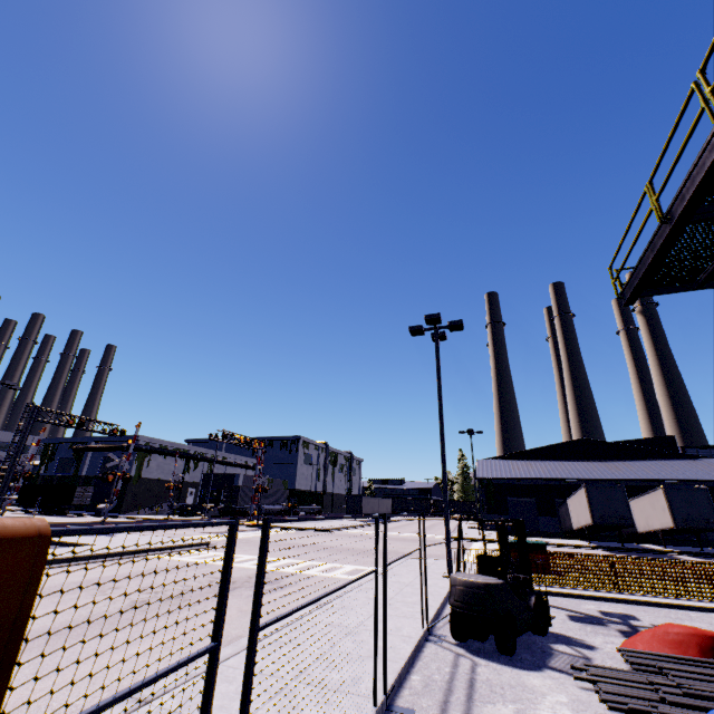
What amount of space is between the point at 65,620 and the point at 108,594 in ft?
8.09

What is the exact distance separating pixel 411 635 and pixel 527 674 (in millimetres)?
2019

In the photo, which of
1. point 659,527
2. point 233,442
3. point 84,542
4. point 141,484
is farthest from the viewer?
point 141,484

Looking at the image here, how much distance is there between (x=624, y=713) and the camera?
466 cm

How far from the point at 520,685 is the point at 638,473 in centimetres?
3985

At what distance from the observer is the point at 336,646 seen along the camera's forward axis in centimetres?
611

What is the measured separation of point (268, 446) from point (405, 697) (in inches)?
3122

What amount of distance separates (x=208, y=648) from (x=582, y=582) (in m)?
13.8

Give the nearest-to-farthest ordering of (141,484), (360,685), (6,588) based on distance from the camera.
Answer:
(6,588)
(360,685)
(141,484)

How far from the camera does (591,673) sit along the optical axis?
5402 millimetres

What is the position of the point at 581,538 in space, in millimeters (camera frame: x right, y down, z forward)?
(23417, 18884, 37188)

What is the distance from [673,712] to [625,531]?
39.8m

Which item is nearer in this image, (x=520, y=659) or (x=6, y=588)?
(x=6, y=588)

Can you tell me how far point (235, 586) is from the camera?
37.2ft

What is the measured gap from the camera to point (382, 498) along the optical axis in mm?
63250

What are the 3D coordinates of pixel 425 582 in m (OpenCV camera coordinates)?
(1.48, 4.86, 7.68)

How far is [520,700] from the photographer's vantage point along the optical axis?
16.1 feet

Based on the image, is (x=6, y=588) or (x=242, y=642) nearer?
(x=6, y=588)

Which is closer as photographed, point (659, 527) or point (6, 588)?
point (6, 588)

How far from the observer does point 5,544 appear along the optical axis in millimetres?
1119

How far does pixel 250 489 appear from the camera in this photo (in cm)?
4862

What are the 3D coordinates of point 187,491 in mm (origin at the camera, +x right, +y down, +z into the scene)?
(-28584, 22735, 60375)

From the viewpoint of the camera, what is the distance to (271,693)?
454cm
